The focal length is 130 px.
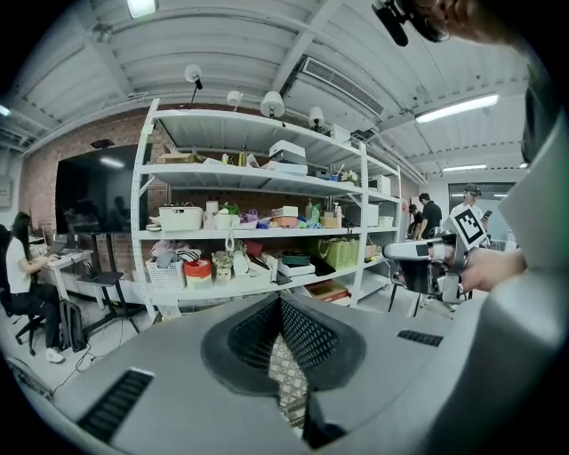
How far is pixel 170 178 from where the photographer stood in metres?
0.827

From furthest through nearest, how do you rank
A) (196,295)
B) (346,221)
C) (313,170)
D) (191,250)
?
(313,170), (346,221), (191,250), (196,295)

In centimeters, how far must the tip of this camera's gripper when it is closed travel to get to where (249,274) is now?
81.4

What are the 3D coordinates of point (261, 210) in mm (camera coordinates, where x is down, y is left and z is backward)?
(-204, 209, -1546)

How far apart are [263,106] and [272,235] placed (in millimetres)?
1089

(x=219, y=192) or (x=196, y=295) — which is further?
(x=219, y=192)

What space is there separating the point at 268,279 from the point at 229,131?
48.30 inches

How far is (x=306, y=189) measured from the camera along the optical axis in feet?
4.664

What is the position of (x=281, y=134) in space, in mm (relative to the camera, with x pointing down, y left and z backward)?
(-801, -14, -1020)

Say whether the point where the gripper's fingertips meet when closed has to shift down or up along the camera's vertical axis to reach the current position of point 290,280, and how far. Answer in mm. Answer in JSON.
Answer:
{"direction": "down", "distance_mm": 365}

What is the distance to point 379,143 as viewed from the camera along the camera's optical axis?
1.879m

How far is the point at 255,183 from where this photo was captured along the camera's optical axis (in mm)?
1228

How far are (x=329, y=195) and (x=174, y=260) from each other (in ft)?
6.014

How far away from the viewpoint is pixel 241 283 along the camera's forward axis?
84.0 centimetres

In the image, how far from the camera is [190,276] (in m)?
0.757

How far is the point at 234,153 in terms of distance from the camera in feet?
4.350

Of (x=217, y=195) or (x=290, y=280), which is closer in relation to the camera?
(x=290, y=280)

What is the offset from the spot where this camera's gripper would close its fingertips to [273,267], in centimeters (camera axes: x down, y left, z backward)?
(23.8, 5.5, -85.7)

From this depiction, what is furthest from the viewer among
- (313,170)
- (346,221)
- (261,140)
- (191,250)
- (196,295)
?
(313,170)

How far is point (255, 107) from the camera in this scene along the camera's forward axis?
1.358 meters

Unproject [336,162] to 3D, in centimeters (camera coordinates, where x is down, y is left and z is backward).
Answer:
(-84.6, -73.1, -155.6)

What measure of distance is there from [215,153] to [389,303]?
9.465ft

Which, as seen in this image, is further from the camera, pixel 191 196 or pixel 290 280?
pixel 191 196

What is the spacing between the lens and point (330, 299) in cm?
135.7

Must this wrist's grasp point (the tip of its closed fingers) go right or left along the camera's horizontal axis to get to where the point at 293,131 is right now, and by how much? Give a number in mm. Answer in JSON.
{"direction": "right", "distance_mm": 104}

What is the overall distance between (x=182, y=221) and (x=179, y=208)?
82 millimetres

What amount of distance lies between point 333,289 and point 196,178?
1.810 m
